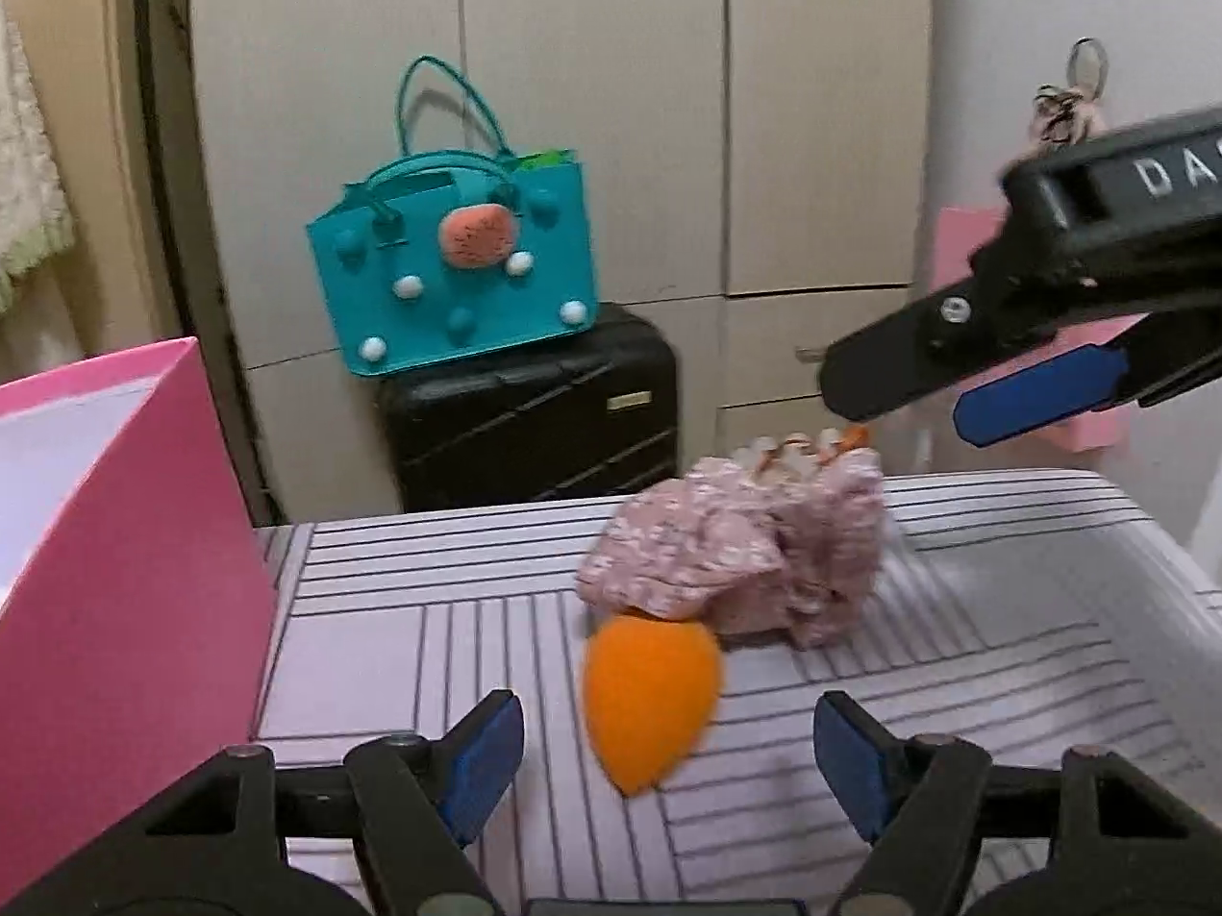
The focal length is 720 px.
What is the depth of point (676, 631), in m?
0.193
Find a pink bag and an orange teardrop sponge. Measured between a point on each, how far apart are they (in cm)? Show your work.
Pink bag: at (725, 545), depth ≈ 19.7 cm
Orange teardrop sponge: at (650, 675), depth ≈ 18.8 cm
Offset across the image ≈ 4.0 cm
Depth offset = 19.7 − 18.8 = 0.9 cm
Total distance = √(offset across the image² + depth offset²) = √(4.0² + 0.9²) = 4.1 cm
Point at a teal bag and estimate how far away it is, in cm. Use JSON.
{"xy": [458, 254], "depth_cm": 67.2}
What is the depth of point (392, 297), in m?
0.704
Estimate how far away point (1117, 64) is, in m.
0.570
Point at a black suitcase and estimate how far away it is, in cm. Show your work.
Location: (581, 414)
Edge pixels: (391, 453), (678, 383)
Apparent size = √((678 − 391)² + (453 − 383)²) = 295 px
Physical size ≈ 34.4 cm
Distance from the camera = focal length × physical size ÷ apparent size = 720 × 34.4 ÷ 295 = 84.0 cm
